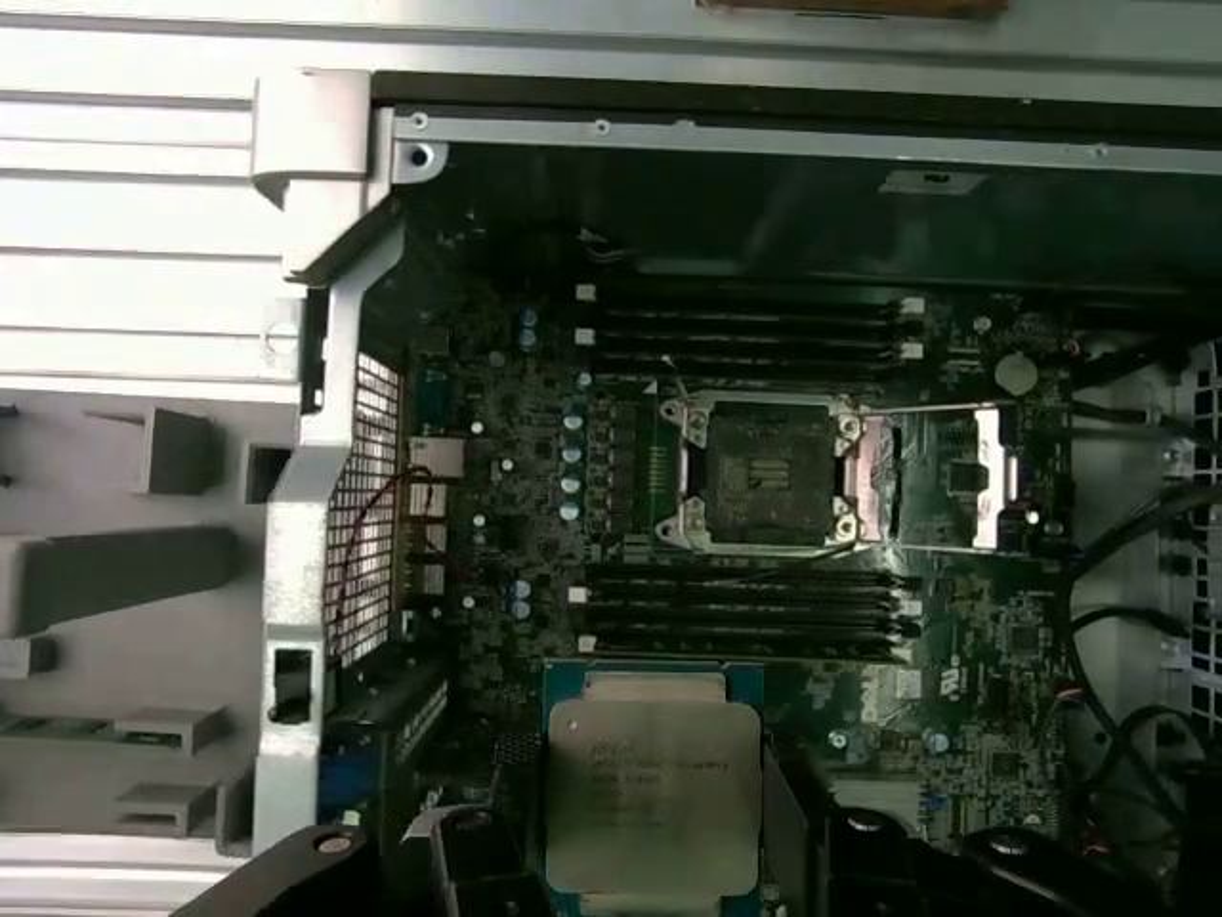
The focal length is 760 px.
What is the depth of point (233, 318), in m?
0.376
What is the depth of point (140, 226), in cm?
37.8
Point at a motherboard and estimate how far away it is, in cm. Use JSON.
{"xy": [808, 486], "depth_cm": 35.1}
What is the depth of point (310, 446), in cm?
21.6
